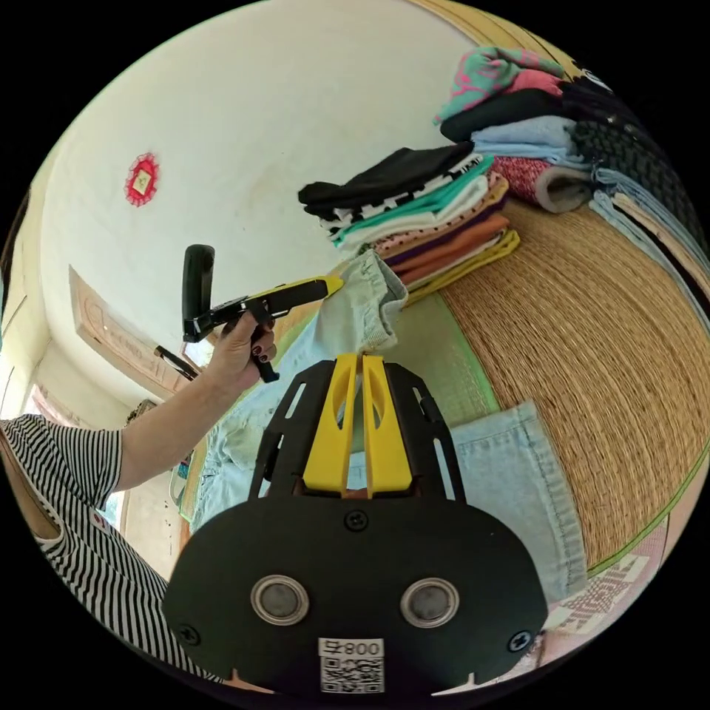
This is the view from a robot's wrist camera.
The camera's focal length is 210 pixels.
If I'm looking through this camera, how far away is the point at x=509, y=302? No need to be exact. Tell me briefly.

The point at x=509, y=302 sits about 26 centimeters away.

quick q: the point at x=527, y=446 farther from cam than the point at x=456, y=373?

no

What depth does the camera see the light blue jeans at x=510, y=473 at? No need to be exact. Tell me briefly.

15 centimeters, roughly.

Seen from the camera, which is farther off, the point at x=419, y=214 or the point at x=373, y=461? Tell me briefly.

The farther one is the point at x=419, y=214.

